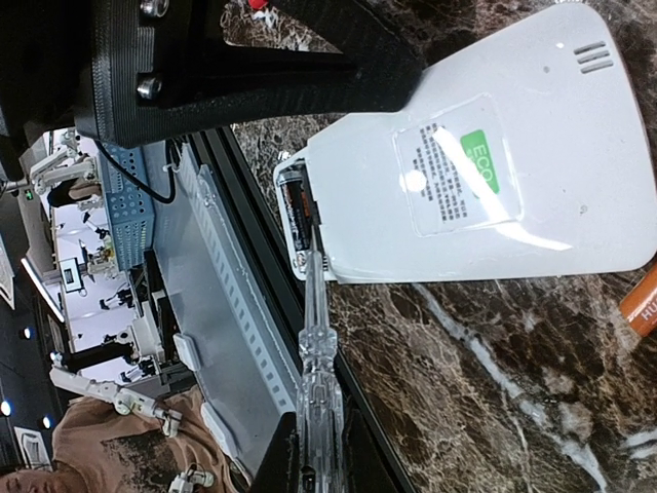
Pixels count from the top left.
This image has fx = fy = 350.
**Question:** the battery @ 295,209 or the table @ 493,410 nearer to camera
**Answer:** table

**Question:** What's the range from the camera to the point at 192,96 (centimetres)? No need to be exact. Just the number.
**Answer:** 8

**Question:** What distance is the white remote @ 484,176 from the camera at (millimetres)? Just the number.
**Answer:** 70

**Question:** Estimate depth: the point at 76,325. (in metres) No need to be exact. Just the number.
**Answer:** 2.69

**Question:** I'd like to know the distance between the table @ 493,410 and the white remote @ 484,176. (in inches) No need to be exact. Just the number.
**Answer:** 3

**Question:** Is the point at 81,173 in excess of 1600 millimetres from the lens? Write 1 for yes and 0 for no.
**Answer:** 0

